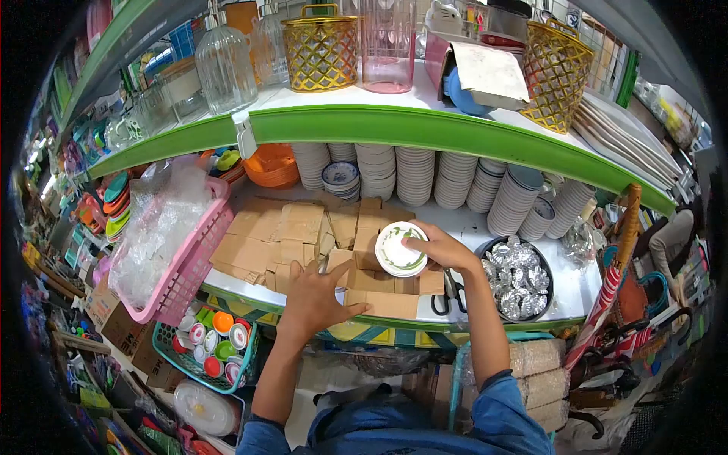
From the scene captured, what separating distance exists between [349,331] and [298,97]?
52.2 centimetres

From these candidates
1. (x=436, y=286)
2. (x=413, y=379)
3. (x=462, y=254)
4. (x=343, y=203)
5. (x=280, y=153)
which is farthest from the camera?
(x=413, y=379)

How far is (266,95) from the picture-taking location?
27.7 centimetres

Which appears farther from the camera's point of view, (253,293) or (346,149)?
(346,149)

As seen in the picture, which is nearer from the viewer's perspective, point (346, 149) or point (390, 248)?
point (390, 248)

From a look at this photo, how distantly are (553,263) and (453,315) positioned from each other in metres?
0.35

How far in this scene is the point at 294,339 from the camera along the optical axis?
0.897ft

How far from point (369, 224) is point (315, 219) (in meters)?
0.12

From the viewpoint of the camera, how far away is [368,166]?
20.36 inches

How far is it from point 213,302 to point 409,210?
64.3cm

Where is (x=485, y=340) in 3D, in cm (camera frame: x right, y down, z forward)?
(19.3, 19.3, 31.8)

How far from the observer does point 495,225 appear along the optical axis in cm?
52.1

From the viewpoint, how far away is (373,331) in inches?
21.31

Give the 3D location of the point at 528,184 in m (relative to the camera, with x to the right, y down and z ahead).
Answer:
(0.338, -0.087, 0.405)

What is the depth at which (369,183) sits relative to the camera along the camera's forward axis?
551mm

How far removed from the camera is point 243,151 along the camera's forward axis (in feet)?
0.77

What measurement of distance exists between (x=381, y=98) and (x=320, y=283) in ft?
0.86

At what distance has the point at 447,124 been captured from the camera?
21.2 cm

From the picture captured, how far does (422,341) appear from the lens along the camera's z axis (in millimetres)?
523

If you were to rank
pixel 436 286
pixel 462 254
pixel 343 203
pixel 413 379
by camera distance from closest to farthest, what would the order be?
pixel 462 254 < pixel 436 286 < pixel 343 203 < pixel 413 379

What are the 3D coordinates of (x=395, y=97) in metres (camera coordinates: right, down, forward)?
(0.030, -0.147, 0.237)

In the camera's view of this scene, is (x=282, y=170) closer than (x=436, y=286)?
No

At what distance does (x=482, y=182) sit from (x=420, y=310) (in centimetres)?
32.8
